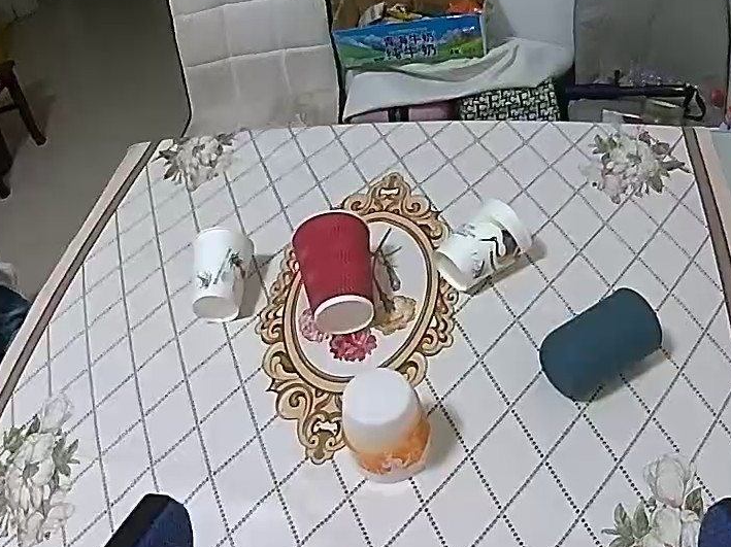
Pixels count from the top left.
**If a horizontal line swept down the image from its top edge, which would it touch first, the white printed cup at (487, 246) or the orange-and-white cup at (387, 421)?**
the white printed cup

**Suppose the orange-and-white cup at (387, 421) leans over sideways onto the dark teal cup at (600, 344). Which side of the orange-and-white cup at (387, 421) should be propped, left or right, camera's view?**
right

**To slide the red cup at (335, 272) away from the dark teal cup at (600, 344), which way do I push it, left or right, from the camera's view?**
left

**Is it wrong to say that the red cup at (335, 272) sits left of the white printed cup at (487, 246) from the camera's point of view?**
no

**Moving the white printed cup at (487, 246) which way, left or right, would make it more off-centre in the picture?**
right

